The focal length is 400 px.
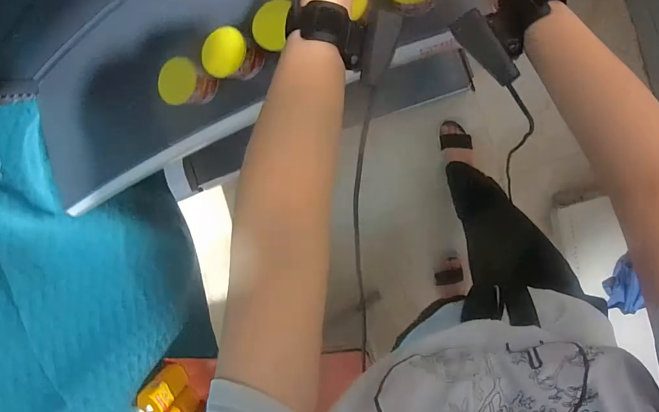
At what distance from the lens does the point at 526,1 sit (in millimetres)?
246

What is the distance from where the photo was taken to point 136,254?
0.900 meters

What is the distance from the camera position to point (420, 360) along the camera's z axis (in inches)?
10.48

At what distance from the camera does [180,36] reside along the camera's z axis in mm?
582

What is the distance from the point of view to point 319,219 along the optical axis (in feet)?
0.903

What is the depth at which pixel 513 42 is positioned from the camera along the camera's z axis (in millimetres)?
271

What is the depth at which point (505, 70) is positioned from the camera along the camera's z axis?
0.942 ft

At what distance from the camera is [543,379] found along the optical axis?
7.72 inches

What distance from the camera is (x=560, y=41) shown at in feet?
0.772
